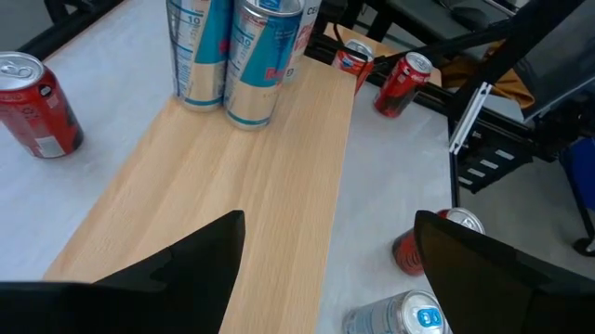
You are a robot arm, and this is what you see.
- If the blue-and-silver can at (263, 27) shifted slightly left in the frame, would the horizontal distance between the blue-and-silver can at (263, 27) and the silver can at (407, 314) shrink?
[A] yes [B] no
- B
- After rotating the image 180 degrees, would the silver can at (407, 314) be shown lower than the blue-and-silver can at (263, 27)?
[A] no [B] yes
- A
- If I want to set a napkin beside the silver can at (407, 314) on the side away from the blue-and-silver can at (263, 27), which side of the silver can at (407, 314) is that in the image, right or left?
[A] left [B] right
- B
